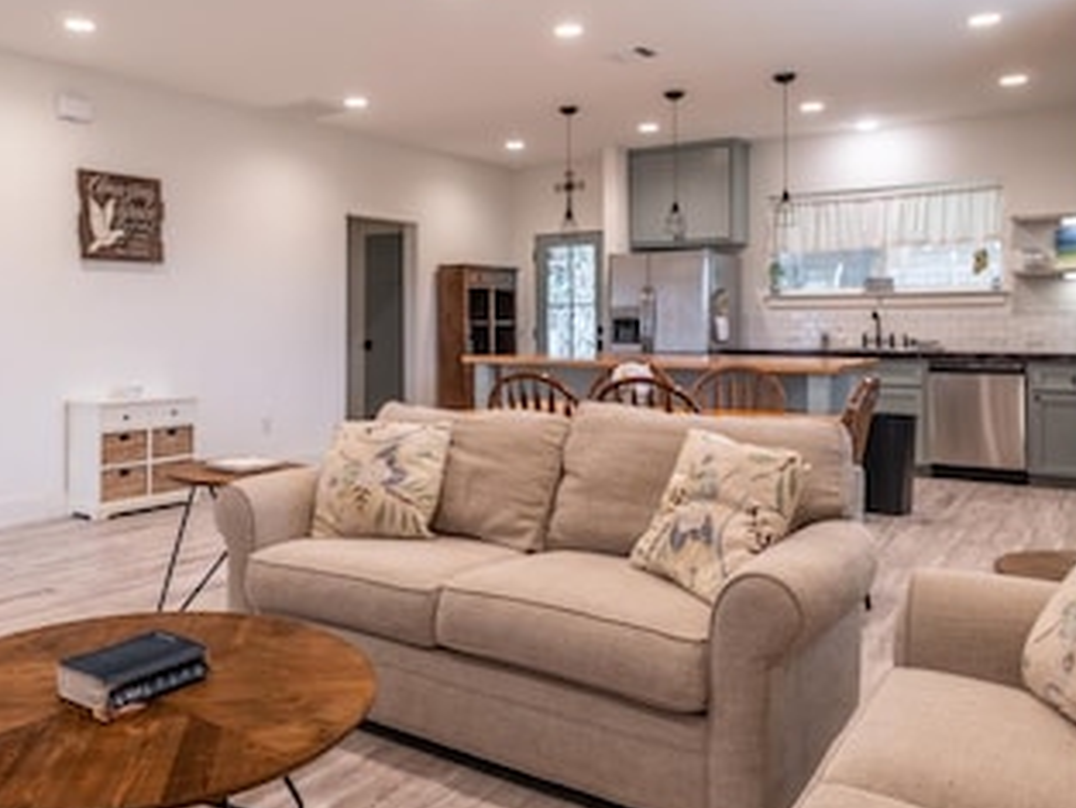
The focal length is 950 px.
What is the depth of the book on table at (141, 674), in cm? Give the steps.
Opposite edges: (58, 697), (205, 648)
Physical span ≈ 29.1 cm
Span in pixels = √((205 - 58)² + (697 - 648)²) = 155 px
Distance = focal length × physical span / span in pixels = 950 × 29.1 / 155 = 178.4 cm
